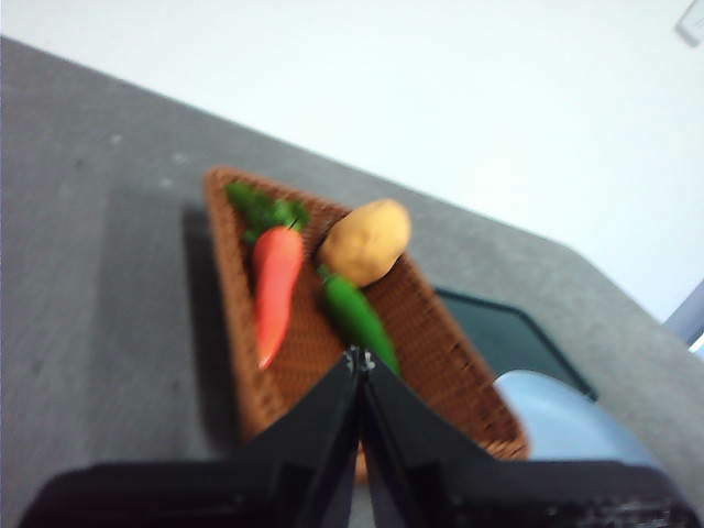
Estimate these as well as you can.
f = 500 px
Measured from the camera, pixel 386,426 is 8.9 cm away.
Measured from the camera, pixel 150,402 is 27.8 cm away.
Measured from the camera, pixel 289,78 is 73.2 cm away.
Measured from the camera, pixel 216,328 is 35.3 cm away.
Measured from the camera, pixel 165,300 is 35.1 cm away.
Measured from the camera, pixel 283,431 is 8.7 cm away.
